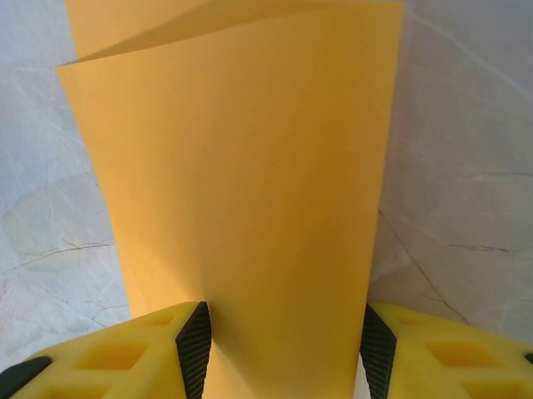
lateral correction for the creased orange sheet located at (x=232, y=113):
Left
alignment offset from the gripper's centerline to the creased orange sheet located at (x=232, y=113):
0.012 m left, then 0.054 m up
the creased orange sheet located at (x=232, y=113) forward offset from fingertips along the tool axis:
0.006 m
